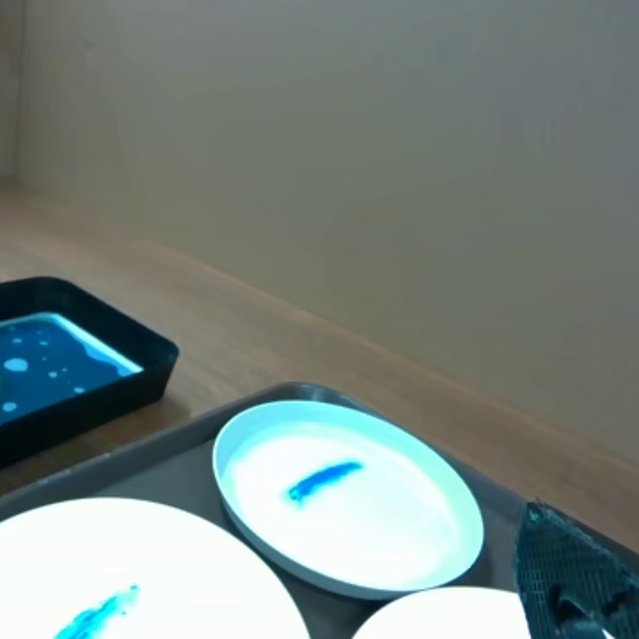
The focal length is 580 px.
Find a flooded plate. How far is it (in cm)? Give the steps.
Location: (352, 504)
Opposite edges: (217, 437), (471, 564)
Span in pixels = √((471 − 217)² + (564 − 437)²) = 284 px
Actual span ≈ 18.2 cm
Depth = focal length × actual span ÷ span in pixels = 580 × 18.2 ÷ 284 = 37.2 cm
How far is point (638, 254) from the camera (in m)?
0.50
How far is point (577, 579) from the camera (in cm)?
7.8
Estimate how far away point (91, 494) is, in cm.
35.8
